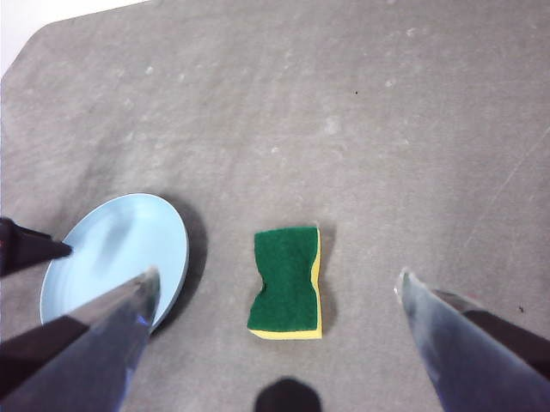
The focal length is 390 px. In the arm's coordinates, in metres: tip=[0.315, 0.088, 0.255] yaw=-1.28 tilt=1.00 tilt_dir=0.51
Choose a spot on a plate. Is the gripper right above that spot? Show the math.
Plate: at (136, 232)
Going straight down, the gripper lands at: (368, 389)
Offset right in the image ≈ -0.263 m
Offset up in the image ≈ 0.187 m
Image right, in the arm's axes = (cos(yaw), sin(yaw)) = (cos(-1.28), sin(-1.28)) = (0.287, -0.958)
Image up, in the arm's axes = (-sin(yaw), cos(yaw)) = (0.958, 0.287)
Move = offset right * image right + offset up * image up = -0.263 * (0.287, -0.958) + 0.187 * (0.958, 0.287) = (0.104, 0.306) m
Target = tip + move = (0.315, 0.088) + (0.104, 0.306) = (0.419, 0.394) m
Length of the move = sqrt(0.104^2 + 0.306^2) = 0.323 m
Lined up (within 0.02 m)? 0.323 >= 0.02, so no
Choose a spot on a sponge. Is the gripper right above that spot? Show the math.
Sponge: at (285, 311)
Going straight down, the gripper lands at: (368, 389)
Offset right in the image ≈ -0.060 m
Offset up in the image ≈ 0.060 m
Image right, in the arm's axes = (cos(yaw), sin(yaw)) = (cos(-1.28), sin(-1.28)) = (0.287, -0.958)
Image up, in the arm's axes = (-sin(yaw), cos(yaw)) = (0.958, 0.287)
Move = offset right * image right + offset up * image up = -0.060 * (0.287, -0.958) + 0.060 * (0.958, 0.287) = (0.040, 0.075) m
Target = tip + move = (0.315, 0.088) + (0.040, 0.075) = (0.355, 0.163) m
Length of the move = sqrt(0.040^2 + 0.075^2) = 0.085 m
Lined up (within 0.02 m)? 0.085 >= 0.02, so no
